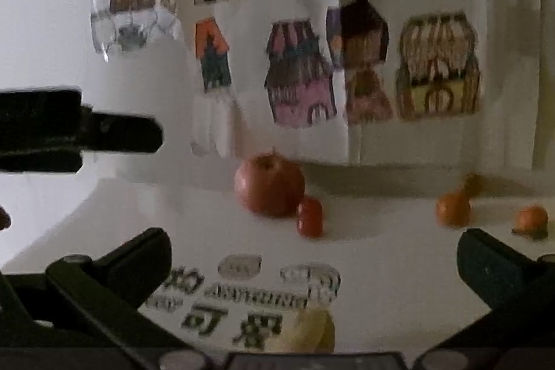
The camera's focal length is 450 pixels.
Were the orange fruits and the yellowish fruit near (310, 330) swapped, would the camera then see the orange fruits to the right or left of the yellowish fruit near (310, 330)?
left

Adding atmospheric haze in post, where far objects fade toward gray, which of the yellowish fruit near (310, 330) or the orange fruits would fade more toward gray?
the orange fruits

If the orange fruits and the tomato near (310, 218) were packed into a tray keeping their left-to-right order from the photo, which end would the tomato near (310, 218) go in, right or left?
left

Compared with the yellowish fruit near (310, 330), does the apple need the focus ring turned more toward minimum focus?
no

